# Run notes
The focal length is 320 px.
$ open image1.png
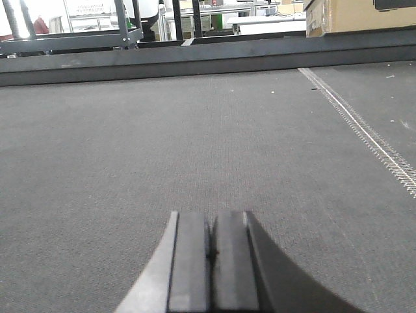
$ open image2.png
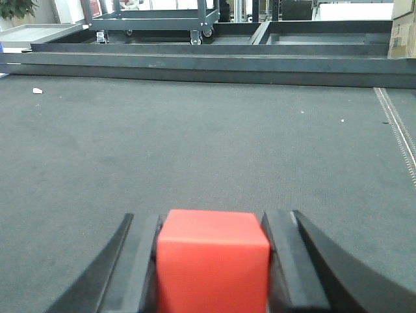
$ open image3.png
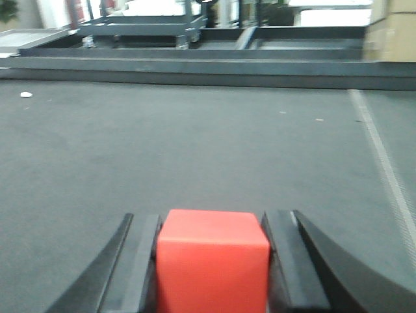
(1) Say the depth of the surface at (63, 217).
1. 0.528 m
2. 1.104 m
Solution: 1
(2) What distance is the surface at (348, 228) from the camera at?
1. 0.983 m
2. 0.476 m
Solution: 2
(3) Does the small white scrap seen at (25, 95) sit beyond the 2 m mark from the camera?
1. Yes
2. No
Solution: 2
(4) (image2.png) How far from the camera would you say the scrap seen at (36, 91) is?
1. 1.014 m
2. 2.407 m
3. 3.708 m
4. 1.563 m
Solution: 1
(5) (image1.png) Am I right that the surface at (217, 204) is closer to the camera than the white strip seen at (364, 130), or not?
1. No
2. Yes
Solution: 2
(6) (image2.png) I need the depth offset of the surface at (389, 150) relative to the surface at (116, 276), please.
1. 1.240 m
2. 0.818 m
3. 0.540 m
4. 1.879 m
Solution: 3
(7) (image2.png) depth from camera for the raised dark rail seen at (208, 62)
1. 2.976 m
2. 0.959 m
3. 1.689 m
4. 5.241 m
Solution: 2
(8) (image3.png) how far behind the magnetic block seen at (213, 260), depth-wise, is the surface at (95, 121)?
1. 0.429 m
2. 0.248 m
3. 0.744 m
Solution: 3
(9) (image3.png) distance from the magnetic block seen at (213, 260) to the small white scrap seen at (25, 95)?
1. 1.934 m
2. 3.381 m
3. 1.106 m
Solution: 3
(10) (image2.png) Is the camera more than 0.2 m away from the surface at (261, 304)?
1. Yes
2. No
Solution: 2
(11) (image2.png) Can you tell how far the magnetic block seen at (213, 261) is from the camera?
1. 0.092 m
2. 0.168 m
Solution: 1
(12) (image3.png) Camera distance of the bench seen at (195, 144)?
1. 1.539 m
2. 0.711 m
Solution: 2
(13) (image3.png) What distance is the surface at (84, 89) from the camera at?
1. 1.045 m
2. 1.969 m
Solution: 1
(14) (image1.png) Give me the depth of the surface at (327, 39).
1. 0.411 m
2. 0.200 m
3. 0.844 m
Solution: 3
